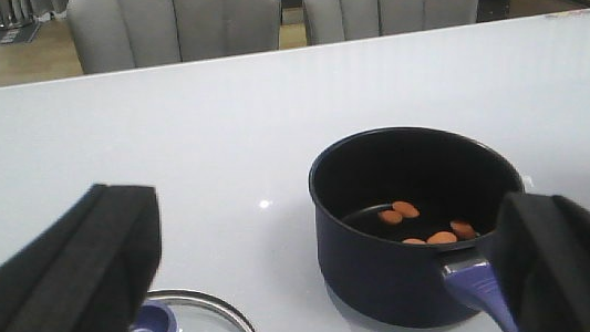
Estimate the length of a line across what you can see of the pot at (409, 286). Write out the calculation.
Real span ≈ 17.4 cm
Edges: (411, 326), (418, 127)
Span in the image = √((418 − 411)² + (326 − 127)²) = 199 px
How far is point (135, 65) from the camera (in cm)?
130.9
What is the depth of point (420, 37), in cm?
101.8
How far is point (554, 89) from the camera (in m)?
0.798
